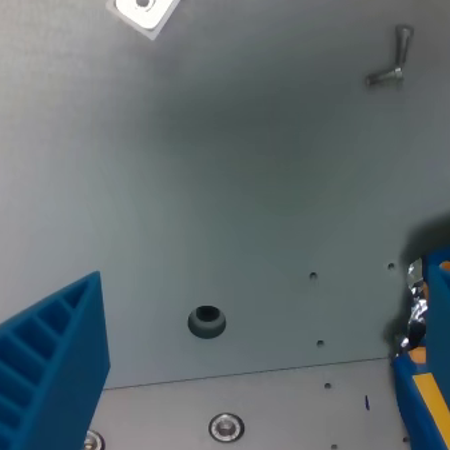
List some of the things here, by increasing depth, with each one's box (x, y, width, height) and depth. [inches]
- metal screw: [366, 25, 48, 62]; 12.8 in
- metal screw: [208, 413, 36, 30]; 15.9 in

